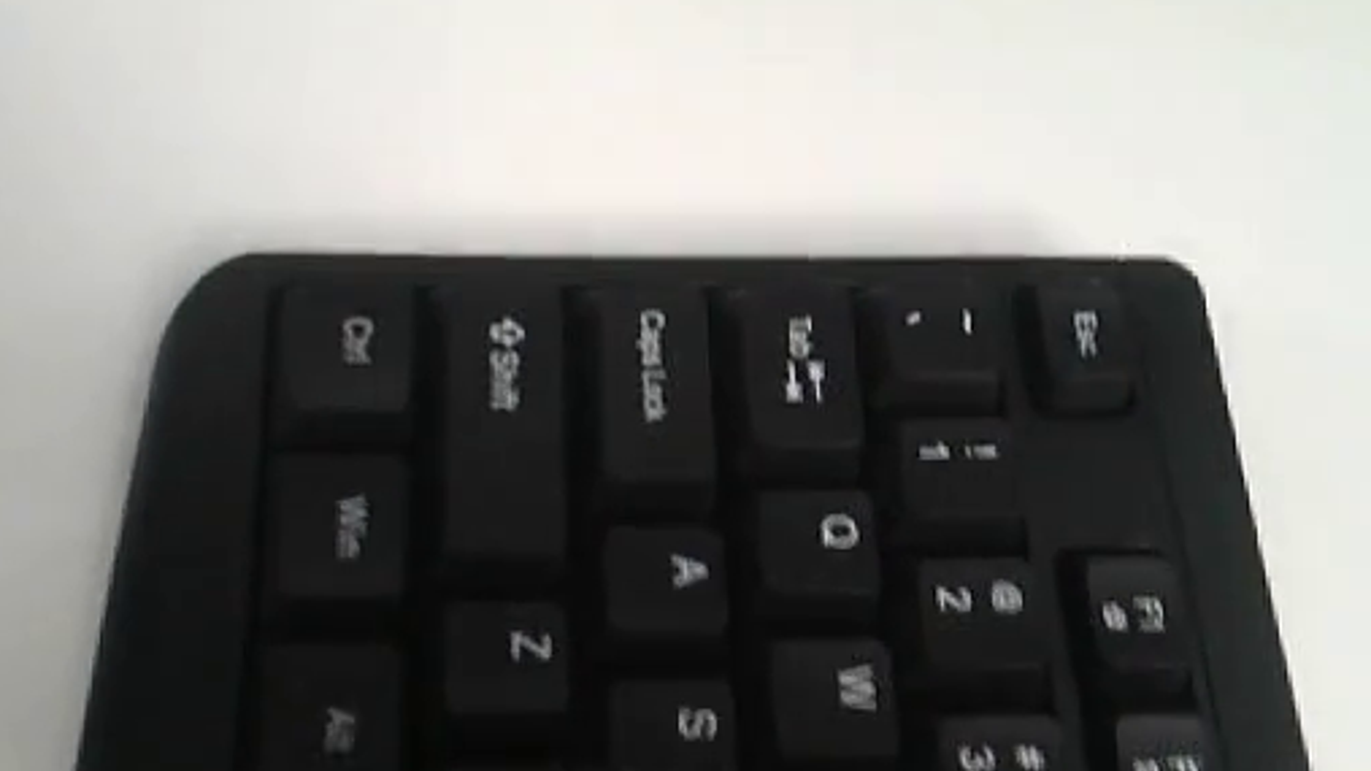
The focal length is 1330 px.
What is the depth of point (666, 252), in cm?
19.6
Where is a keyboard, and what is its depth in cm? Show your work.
Location: (866, 542)
Opposite edges: (79, 757), (1304, 757)
Size in pixels = 1304 - 79 = 1225 px
Real size ~ 14.1 cm
Distance = focal length * real size / size in pixels = 1330 * 14.1 / 1225 = 15.3 cm
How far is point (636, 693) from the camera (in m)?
0.151
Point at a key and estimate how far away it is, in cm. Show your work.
Location: (650, 328)
Opposite edges: (599, 407), (712, 400)
Size in pixels = sqrt((712 - 599)**2 + (407 - 400)**2) = 113 px
Real size ~ 1.4 cm
Distance = focal length * real size / size in pixels = 1330 * 1.4 / 113 = 16.5 cm
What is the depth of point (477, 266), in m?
0.176
